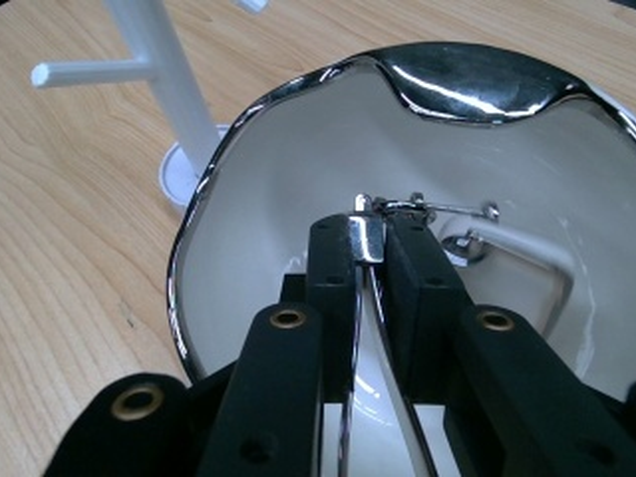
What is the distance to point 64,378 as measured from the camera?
0.20m

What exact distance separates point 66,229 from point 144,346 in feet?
0.30

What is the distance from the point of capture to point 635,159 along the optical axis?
9.8 cm

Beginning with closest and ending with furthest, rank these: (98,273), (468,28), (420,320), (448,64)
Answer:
(420,320)
(448,64)
(98,273)
(468,28)

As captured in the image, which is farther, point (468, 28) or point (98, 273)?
point (468, 28)

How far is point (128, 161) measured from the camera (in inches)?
10.43

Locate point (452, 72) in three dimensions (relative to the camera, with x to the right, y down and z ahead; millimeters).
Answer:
(31, -38, 98)

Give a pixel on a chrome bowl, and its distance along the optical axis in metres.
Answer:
(466, 80), 0.097 metres

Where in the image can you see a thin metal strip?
(368, 237)

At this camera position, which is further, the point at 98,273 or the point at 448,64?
the point at 98,273

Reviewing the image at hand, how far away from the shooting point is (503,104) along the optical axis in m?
0.09

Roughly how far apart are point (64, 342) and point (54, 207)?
0.287ft

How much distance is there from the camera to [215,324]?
12.7 cm

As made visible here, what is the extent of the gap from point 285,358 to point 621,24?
1.071 feet

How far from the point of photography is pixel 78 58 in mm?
327

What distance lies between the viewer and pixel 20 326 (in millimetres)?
217

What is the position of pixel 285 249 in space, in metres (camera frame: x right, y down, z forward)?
(-0.012, 0.004, 0.165)

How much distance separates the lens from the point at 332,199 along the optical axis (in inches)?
6.37

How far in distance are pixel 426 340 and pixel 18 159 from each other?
29.9cm
